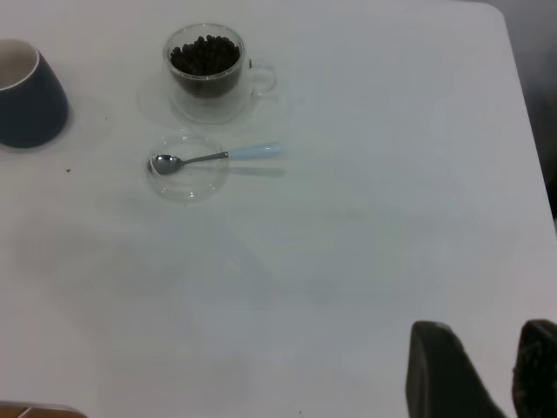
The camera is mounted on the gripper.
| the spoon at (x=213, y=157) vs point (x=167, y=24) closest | spoon at (x=213, y=157) |
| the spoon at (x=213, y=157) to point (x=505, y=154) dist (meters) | 0.325 |
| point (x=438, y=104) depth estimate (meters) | 0.635 |
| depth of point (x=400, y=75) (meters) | 0.659 |
